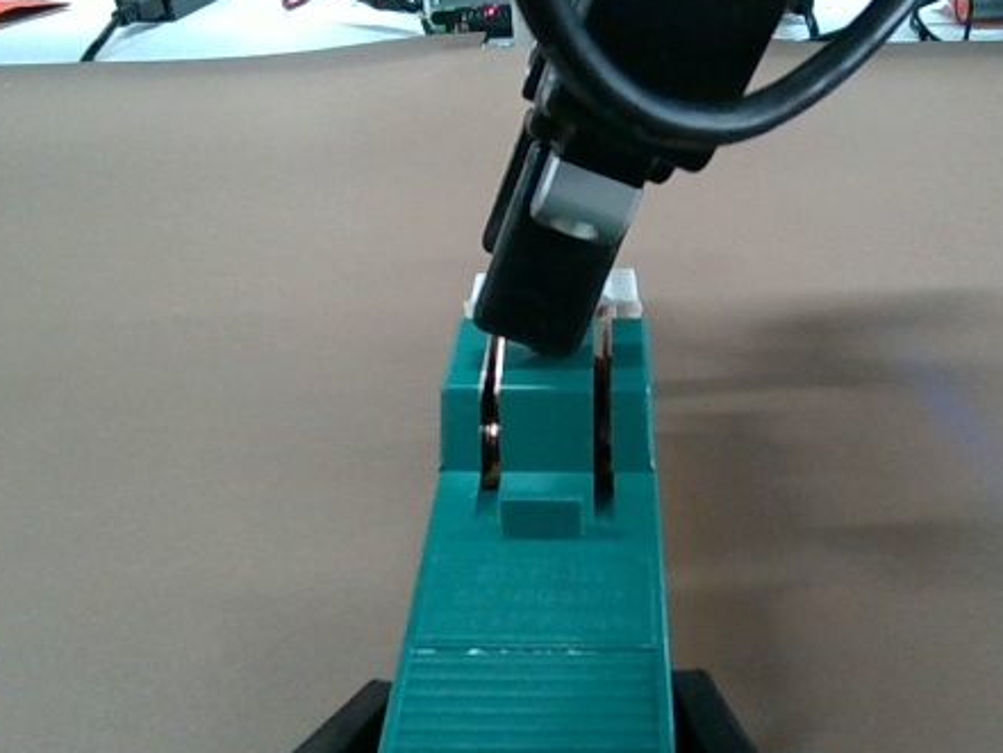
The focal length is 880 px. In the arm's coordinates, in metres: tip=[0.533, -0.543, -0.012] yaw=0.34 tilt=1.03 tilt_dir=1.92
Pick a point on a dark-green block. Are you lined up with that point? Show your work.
Dark-green block: at (533, 622)
Where the gripper would land if lowered straight down: (538, 714)
Gap right in the image ~ 0.001 m
Gap up in the image ~ -0.006 m (measured in the arm's xy plane; from this camera angle, the point appears above the landing spot)
Image right, in the arm's axes = (cos(yaw), sin(yaw)) = (cos(0.34), sin(0.34)) = (0.943, 0.333)
Image up, in the arm's axes = (-sin(yaw), cos(yaw)) = (-0.333, 0.943)
Move = gap right * image right + gap up * image up = 0.001 * (0.943, 0.333) + (-0.006) * (-0.333, 0.943) = (0.003, -0.005) m
New position = tip + move = (0.533, -0.543) + (0.003, -0.005) = (0.536, -0.548) m
Distance to move = sqrt(0.003**2 + (-0.005)**2) = 0.006 m
Lined up (within 0.02 m)? 0.006 < 0.02, so yes
